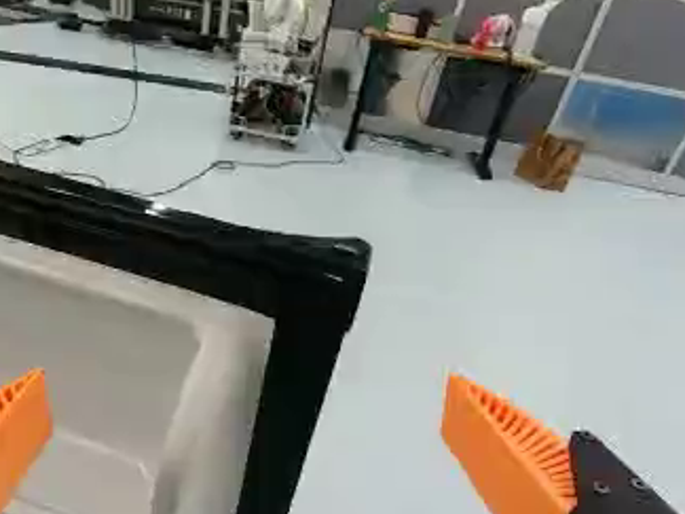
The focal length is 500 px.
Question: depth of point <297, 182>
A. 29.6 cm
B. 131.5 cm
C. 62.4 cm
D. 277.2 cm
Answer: D

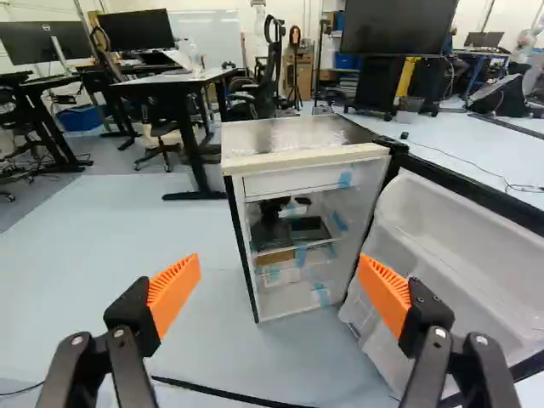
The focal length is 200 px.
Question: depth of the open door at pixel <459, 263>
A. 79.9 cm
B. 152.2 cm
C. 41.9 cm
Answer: C

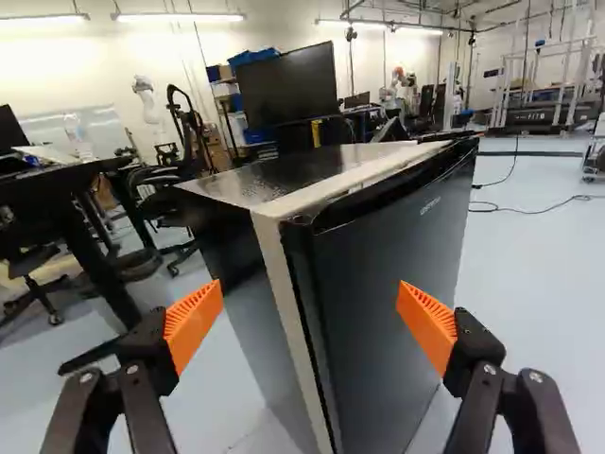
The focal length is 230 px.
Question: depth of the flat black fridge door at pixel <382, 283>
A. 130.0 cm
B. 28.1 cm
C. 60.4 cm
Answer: B

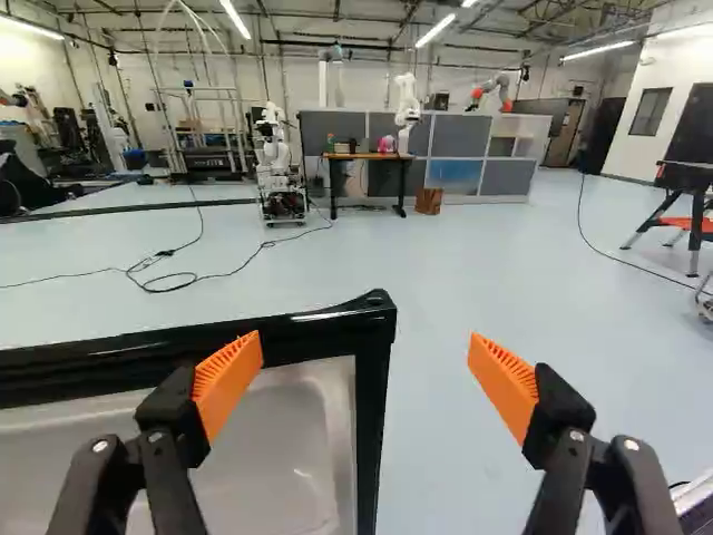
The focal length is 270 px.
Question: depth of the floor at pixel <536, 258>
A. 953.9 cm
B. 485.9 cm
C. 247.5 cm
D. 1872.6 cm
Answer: C

